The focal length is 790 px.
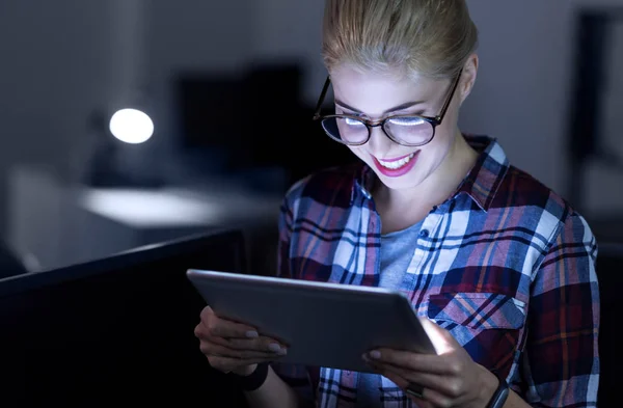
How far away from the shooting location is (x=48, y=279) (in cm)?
113

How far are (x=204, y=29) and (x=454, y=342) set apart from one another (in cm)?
185

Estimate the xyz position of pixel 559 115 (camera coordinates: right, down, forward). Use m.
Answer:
(0.74, -0.26, 2.36)

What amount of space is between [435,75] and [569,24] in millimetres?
1276

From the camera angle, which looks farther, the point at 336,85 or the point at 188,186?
the point at 188,186

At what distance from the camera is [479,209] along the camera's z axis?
1.35m

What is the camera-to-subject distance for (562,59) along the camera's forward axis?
2.33 meters

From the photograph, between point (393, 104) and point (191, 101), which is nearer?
point (393, 104)

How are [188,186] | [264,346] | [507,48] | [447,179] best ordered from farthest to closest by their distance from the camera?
[188,186] > [507,48] > [447,179] > [264,346]

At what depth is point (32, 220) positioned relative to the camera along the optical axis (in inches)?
99.0

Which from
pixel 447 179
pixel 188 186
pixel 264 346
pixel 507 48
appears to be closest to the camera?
pixel 264 346

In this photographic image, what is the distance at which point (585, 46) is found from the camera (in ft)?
7.56

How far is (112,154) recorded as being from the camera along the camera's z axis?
8.79 ft

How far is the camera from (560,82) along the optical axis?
7.64 ft

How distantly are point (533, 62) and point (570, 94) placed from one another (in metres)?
0.15

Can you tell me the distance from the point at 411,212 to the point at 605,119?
1.17 meters

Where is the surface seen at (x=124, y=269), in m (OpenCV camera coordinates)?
(-0.30, 0.10, 1.26)

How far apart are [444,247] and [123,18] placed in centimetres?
169

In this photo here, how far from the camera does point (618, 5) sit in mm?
2311

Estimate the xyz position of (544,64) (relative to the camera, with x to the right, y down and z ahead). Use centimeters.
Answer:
(68, -41, 232)

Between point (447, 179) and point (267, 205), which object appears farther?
point (267, 205)

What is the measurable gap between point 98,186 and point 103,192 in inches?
1.2

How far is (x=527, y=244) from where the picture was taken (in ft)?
4.23
